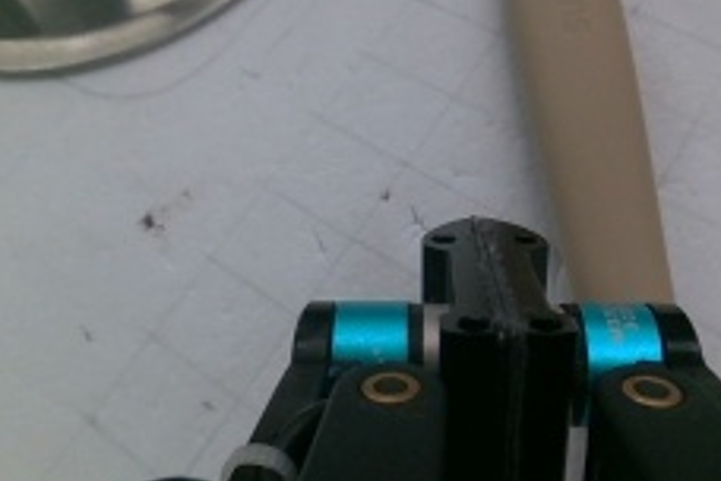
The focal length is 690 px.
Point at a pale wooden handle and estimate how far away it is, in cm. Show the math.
Position in the image: (567, 17)
Edges: (530, 98), (632, 76)
Size in the image = √((632 - 530)² + (98 - 76)²) = 104 px
Real size ≈ 2.1 cm
Depth = focal length × real size / size in the image = 690 × 2.1 / 104 = 13.9 cm
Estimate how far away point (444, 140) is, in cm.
15.0
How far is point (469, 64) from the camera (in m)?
0.157
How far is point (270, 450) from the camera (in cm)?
6.6
